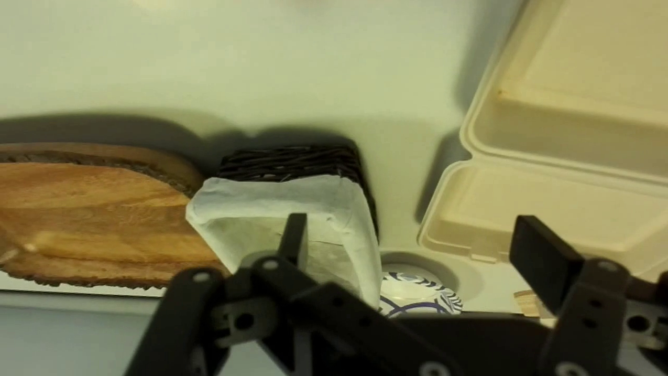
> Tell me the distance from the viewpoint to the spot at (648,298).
4.3 inches
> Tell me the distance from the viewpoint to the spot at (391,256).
18.2 inches
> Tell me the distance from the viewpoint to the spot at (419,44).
10.0 inches
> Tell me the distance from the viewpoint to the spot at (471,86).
10.7 inches
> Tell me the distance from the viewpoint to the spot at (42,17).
11.4 inches
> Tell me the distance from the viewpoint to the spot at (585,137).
11.1 inches
